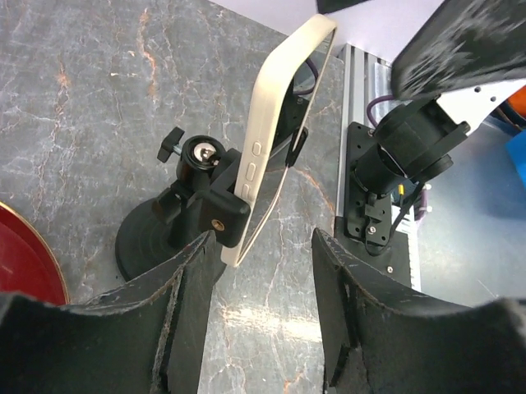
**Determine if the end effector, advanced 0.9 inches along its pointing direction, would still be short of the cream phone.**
Yep.

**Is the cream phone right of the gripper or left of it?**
Right.

